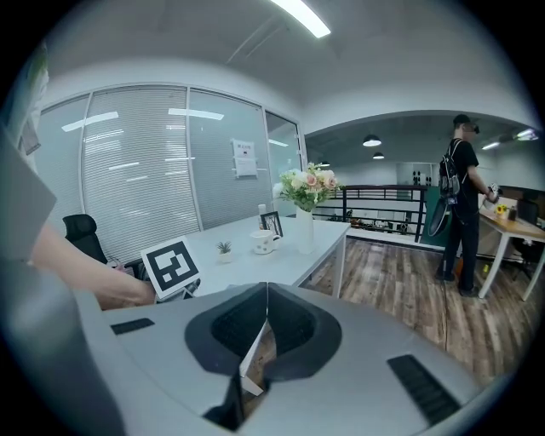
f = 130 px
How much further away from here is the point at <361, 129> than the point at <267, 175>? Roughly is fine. about 3ft
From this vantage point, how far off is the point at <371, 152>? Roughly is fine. about 12ft
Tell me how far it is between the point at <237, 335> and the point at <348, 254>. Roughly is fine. about 7ft
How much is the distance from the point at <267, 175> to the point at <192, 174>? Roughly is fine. about 3ft
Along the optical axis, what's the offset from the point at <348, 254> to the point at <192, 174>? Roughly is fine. about -2ft
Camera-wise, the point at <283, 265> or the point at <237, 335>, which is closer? the point at <237, 335>
